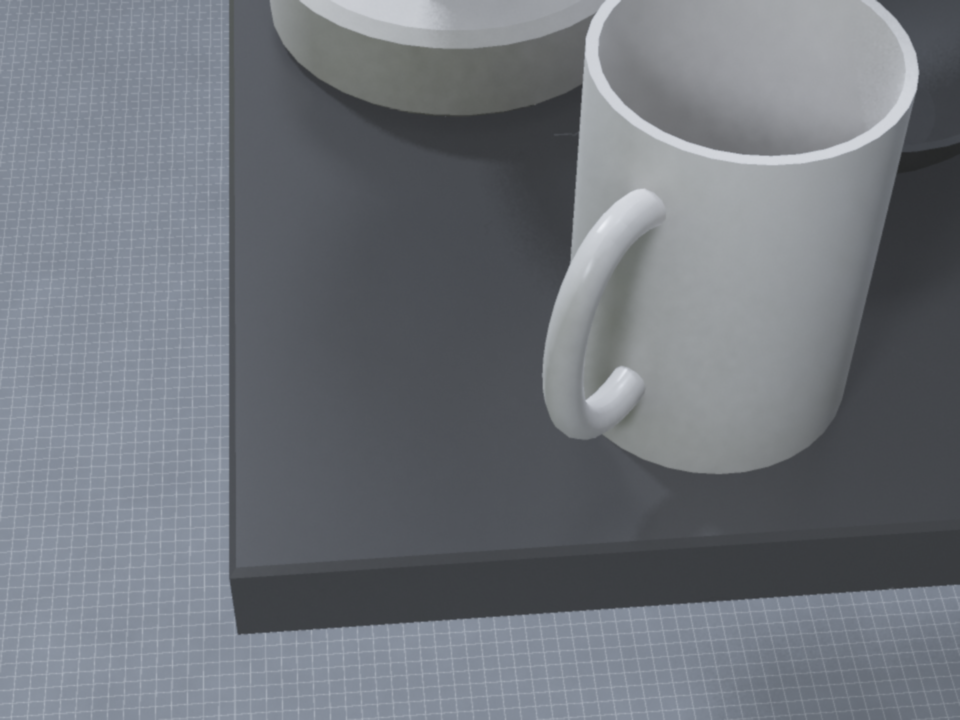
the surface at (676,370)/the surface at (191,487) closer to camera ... The surface at (676,370)
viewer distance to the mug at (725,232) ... 43.7 centimetres
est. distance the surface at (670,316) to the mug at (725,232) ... 3.4 centimetres
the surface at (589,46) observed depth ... 44.9 centimetres
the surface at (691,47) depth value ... 49.1 centimetres
